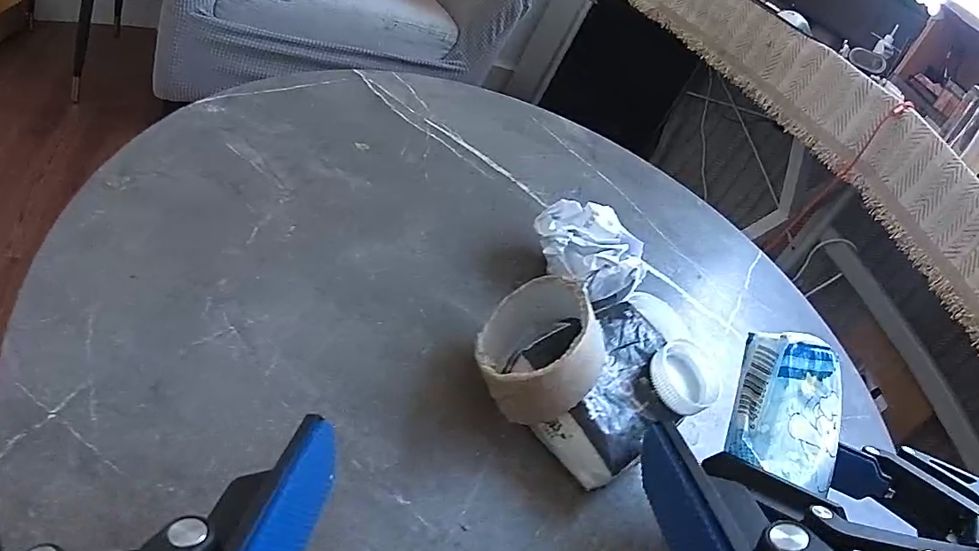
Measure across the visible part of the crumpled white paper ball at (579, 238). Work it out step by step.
True size ≈ 5.6 cm
Edge pixels: (551, 205), (627, 295)
Apparent size = √((627 − 551)² + (295 − 205)²) = 118 px
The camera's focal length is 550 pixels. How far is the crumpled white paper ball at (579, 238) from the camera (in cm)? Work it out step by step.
Distance = focal length × true size ÷ apparent size = 550 × 5.6 ÷ 118 = 26.1 cm
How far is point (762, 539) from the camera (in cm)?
7.2
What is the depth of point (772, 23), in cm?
90.0
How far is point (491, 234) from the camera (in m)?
0.267
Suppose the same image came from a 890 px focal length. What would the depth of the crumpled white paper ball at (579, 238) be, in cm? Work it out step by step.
Distance = focal length × true size ÷ apparent size = 890 × 5.6 ÷ 118 = 42.2 cm
